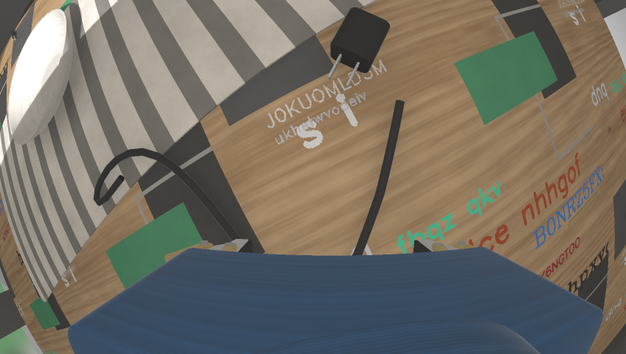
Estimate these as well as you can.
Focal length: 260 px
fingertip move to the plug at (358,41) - right by 15mm / up by 127mm / forward by 1mm
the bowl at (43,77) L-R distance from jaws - left by 358mm
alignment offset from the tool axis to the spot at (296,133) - left by 25mm / up by 72mm
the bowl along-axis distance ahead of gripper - 33mm
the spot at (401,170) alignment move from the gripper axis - right by 49mm / up by 47mm
